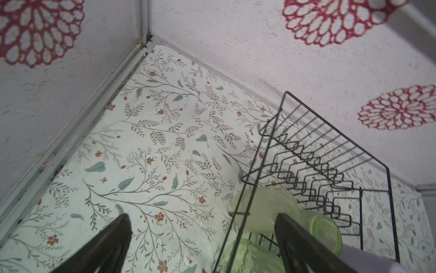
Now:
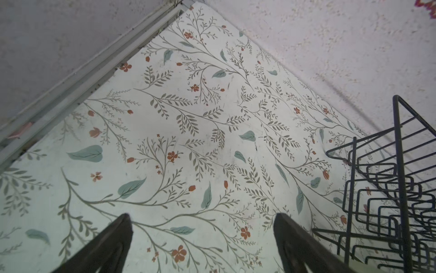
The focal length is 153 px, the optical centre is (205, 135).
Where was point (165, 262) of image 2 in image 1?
[152, 222]
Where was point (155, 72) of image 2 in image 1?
[131, 107]
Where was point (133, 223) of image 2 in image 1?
[129, 203]
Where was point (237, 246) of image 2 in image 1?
[197, 208]
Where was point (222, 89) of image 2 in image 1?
[181, 109]
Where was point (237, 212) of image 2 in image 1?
[196, 188]
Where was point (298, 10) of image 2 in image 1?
[228, 44]
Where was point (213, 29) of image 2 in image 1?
[171, 64]
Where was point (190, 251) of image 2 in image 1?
[166, 214]
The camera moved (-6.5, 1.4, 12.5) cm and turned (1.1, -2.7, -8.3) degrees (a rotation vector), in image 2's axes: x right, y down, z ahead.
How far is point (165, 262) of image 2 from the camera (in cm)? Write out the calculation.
Same point in image 1: (152, 222)
Lens distortion: small, but non-square pixels can throw off triangulation
Estimated depth ~ 16.9 cm
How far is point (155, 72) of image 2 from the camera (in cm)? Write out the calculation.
Same point in image 1: (131, 107)
Lens distortion: small, but non-square pixels can throw off triangulation
Estimated depth ~ 23.8 cm
